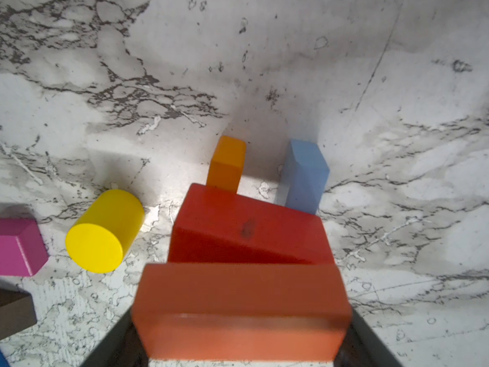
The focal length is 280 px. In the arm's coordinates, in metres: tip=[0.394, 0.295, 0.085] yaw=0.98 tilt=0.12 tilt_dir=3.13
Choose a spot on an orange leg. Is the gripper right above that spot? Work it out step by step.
Orange leg: at (226, 164)
Going straight down, the gripper lands at: (240, 315)
Gap right in the picture ≈ -0.009 m
Gap up in the picture ≈ 0.035 m
Picture right, in the arm's axes = (cos(yaw), sin(yaw)) = (cos(0.98), sin(0.98)) = (0.557, 0.830)
Picture up, in the arm's axes = (-sin(yaw), cos(yaw)) = (-0.830, 0.557)
Move = gap right × picture right + gap up × picture up = -0.009 × (0.557, 0.830) + 0.035 × (-0.830, 0.557) = (-0.034, 0.012) m
New position = tip + move = (0.394, 0.295) + (-0.034, 0.012) = (0.360, 0.307) m
Length of the move = √((-0.034)² + 0.012²) = 0.036 m
Lined up (within 0.02 m)? 0.036 ≥ 0.02, so no
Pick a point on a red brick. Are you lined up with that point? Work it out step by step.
Red brick: at (244, 226)
Going straight down, the gripper lands at: (240, 315)
Gap right in the picture ≈ 0.000 m
Gap up in the picture ≈ 0.020 m
Picture right, in the arm's axes = (cos(yaw), sin(yaw)) = (cos(0.98), sin(0.98)) = (0.557, 0.830)
Picture up, in the arm's axes = (-sin(yaw), cos(yaw)) = (-0.830, 0.557)
Move = gap right × picture right + gap up × picture up = 0.000 × (0.557, 0.830) + 0.020 × (-0.830, 0.557) = (-0.017, 0.011) m
New position = tip + move = (0.394, 0.295) + (-0.017, 0.011) = (0.377, 0.306) m
Length of the move = √((-0.017)² + 0.011²) = 0.02025 m
Lined up (within 0.02 m)? 0.02025 ≥ 0.02, so no
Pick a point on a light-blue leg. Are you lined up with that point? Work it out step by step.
Light-blue leg: at (305, 174)
Going straight down, the gripper lands at: (240, 315)
Gap right in the picture ≈ 0.024 m
Gap up in the picture ≈ 0.032 m
Picture right, in the arm's axes = (cos(yaw), sin(yaw)) = (cos(0.98), sin(0.98)) = (0.557, 0.830)
Picture up, in the arm's axes = (-sin(yaw), cos(yaw)) = (-0.830, 0.557)
Move = gap right × picture right + gap up × picture up = 0.024 × (0.557, 0.830) + 0.032 × (-0.830, 0.557) = (-0.013, 0.038) m
New position = tip + move = (0.394, 0.295) + (-0.013, 0.038) = (0.381, 0.333) m
Length of the move = √((-0.013)² + 0.038²) = 0.040 m
Lined up (within 0.02 m)? 0.040 ≥ 0.02, so no
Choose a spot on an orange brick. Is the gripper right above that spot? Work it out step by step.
Orange brick: at (240, 304)
Going straight down, the gripper lands at: (240, 315)
Gap right in the picture ≈ 0.001 m
Gap up in the picture ≈ 0.019 m
Picture right, in the arm's axes = (cos(yaw), sin(yaw)) = (cos(0.98), sin(0.98)) = (0.557, 0.830)
Picture up, in the arm's axes = (-sin(yaw), cos(yaw)) = (-0.830, 0.557)
Move = gap right × picture right + gap up × picture up = 0.001 × (0.557, 0.830) + 0.019 × (-0.830, 0.557) = (-0.015, 0.011) m
New position = tip + move = (0.394, 0.295) + (-0.015, 0.011) = (0.379, 0.306) m
Length of the move = √((-0.015)² + 0.011²) = 0.019 m
Lined up (within 0.02 m)? 0.019 < 0.02, so yes
